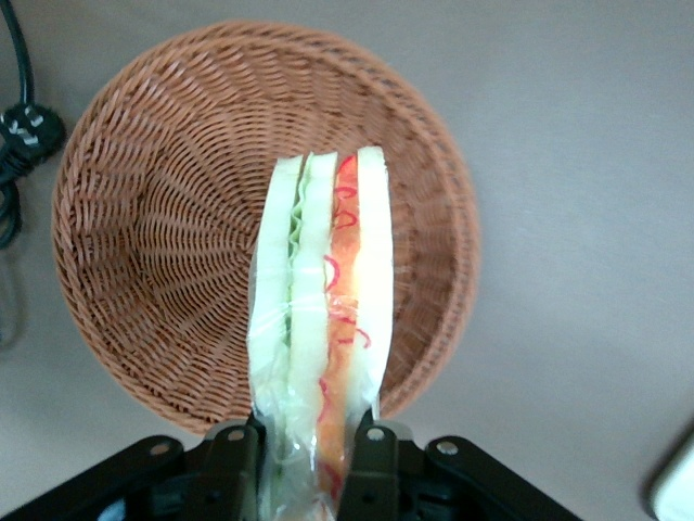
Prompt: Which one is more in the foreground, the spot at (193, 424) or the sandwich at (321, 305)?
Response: The sandwich at (321, 305) is closest.

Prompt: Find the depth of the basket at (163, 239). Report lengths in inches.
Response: Estimated at 12.8 in.

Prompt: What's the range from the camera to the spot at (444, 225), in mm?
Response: It's roughly 281 mm from the lens.

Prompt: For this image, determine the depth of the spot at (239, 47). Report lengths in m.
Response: I'd estimate 0.259 m.

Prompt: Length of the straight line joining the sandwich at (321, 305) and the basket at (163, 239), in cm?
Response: Roughly 23.0 cm.

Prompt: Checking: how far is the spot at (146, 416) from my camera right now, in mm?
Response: Looks like 380 mm.

